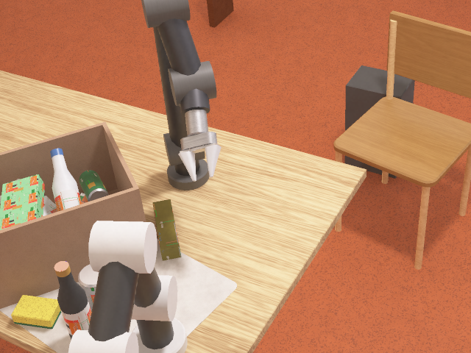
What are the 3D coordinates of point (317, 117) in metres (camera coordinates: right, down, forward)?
(0.420, -0.303, 3.886)

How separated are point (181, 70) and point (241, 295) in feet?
1.756

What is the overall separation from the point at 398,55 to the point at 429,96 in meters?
1.001

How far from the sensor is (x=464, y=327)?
9.171ft

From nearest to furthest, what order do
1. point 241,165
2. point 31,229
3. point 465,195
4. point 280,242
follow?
point 31,229
point 280,242
point 241,165
point 465,195

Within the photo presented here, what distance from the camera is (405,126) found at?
3.006m

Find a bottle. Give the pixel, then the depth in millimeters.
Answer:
(72, 300), 1585 millimeters

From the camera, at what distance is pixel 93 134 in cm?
195.5

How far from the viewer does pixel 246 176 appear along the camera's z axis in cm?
208.8

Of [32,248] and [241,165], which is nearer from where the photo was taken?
[32,248]

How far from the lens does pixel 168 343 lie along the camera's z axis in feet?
5.316

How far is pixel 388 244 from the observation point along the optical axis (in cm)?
315.2

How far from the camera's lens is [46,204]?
1880mm

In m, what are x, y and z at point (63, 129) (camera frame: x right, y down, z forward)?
(-0.528, -0.144, 2.334)

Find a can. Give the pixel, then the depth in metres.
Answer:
(92,185), 1.891 metres

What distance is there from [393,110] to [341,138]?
0.283 m

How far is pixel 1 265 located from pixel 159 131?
72.9 centimetres

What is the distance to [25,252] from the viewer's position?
5.640 ft

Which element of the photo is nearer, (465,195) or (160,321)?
(160,321)
